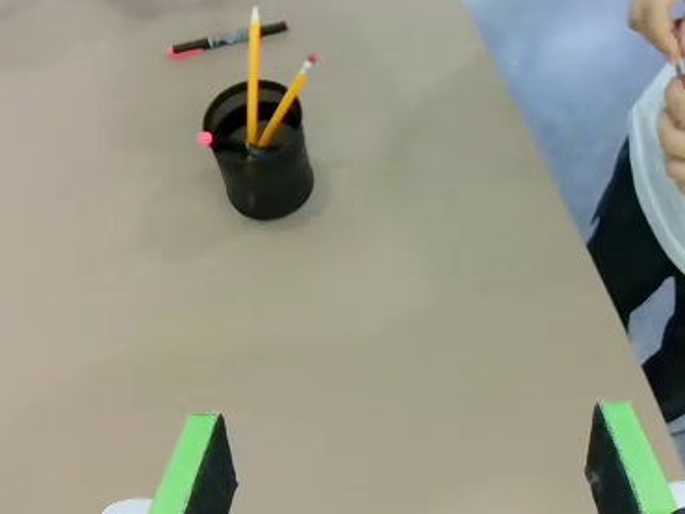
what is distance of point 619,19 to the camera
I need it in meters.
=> 1.963 m.
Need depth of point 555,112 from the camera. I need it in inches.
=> 71.0 in.
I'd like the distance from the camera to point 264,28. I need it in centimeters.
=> 70.8 cm.
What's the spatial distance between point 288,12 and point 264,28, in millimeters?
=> 37 mm.
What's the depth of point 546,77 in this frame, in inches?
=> 73.4 in.
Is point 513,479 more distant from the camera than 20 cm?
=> Yes.
